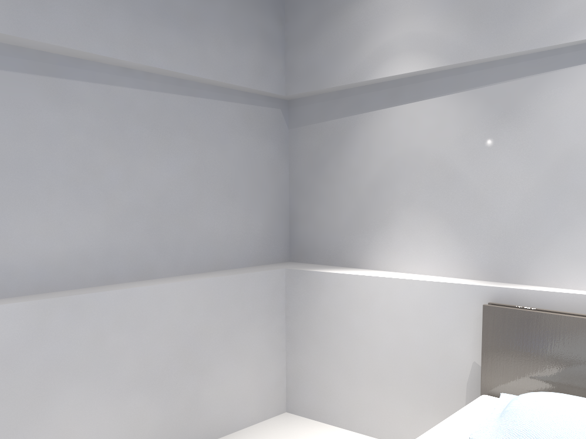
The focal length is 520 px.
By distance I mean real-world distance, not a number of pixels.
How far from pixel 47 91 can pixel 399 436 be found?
2.46 meters

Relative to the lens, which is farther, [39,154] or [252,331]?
[252,331]

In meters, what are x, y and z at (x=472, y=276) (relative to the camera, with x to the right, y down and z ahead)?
(0.93, 0.29, 2.68)

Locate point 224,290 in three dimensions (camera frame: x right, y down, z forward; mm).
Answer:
(-380, 393, 2896)

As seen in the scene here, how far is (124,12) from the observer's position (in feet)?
8.28

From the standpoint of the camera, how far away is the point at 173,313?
2674mm

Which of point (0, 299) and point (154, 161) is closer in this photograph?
point (0, 299)

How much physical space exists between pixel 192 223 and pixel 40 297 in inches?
36.6

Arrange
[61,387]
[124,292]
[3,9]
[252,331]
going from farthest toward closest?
[252,331] → [124,292] → [61,387] → [3,9]

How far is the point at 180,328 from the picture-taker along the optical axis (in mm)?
2704

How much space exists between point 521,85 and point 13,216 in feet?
7.89

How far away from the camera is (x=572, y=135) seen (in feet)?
7.69

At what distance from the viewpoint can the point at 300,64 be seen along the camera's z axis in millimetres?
3301

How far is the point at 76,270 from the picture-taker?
2490 millimetres

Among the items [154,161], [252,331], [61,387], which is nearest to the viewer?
[61,387]

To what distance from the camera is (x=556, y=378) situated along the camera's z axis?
2.20m

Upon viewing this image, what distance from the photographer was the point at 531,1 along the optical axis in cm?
239

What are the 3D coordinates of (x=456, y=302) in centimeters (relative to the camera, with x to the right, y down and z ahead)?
(81, 41, 258)

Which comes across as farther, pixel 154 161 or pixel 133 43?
pixel 154 161

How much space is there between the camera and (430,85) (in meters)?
2.81

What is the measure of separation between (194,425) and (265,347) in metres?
0.59

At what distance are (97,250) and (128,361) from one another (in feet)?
1.83

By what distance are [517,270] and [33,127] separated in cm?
236
